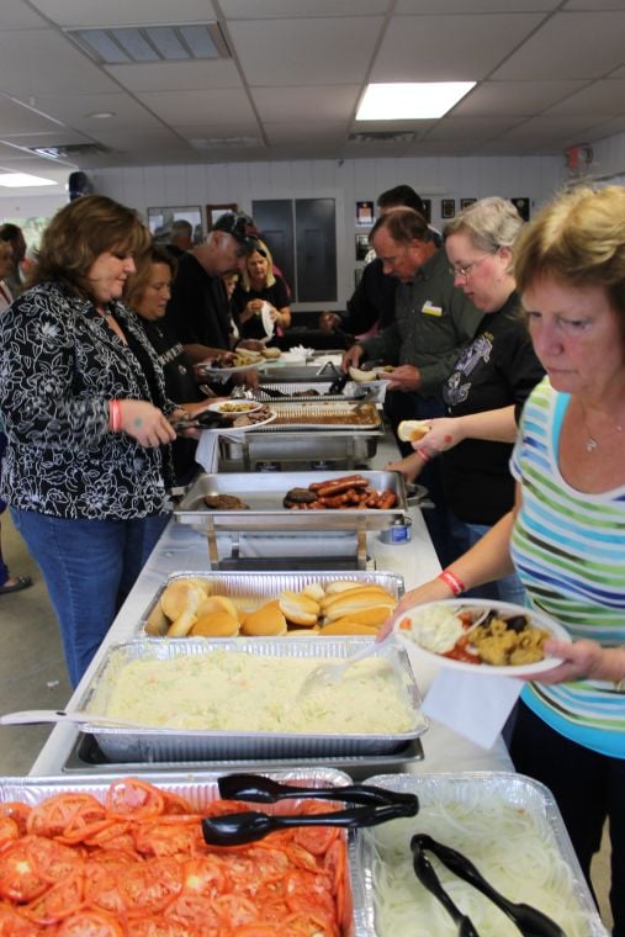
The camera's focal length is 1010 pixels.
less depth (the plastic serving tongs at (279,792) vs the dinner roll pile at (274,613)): the plastic serving tongs
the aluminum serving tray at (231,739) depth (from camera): 1.44 meters
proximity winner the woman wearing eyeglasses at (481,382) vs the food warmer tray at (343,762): the food warmer tray
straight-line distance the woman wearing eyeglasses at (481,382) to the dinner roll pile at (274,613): 0.90 meters
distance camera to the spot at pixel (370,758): 1.45 meters
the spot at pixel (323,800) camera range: 1.31 meters
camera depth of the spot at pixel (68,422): 2.18 meters
